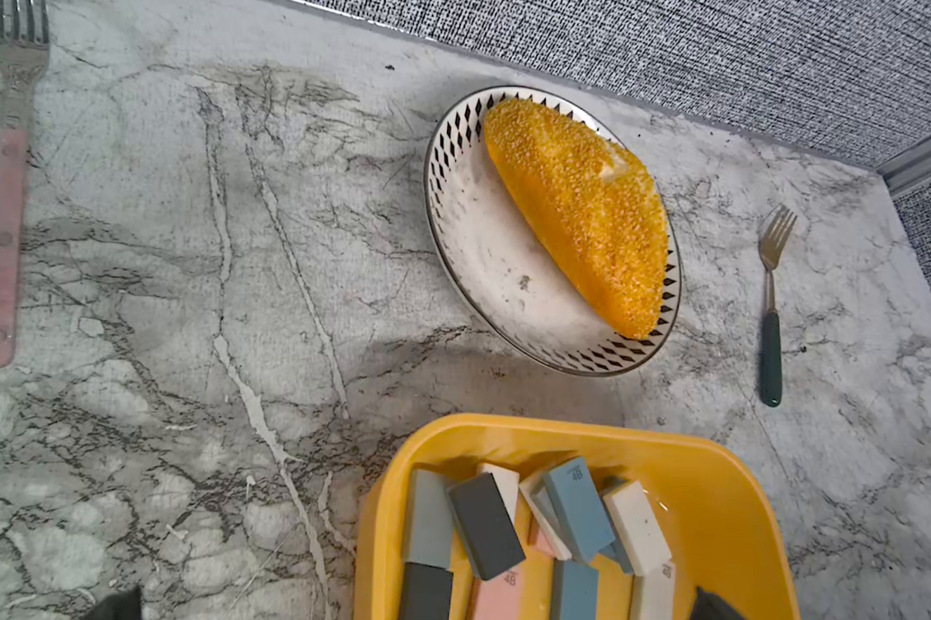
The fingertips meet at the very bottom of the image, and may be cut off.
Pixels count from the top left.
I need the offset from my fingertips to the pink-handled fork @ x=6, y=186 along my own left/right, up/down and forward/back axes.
left 19 centimeters, up 2 centimeters, forward 20 centimeters
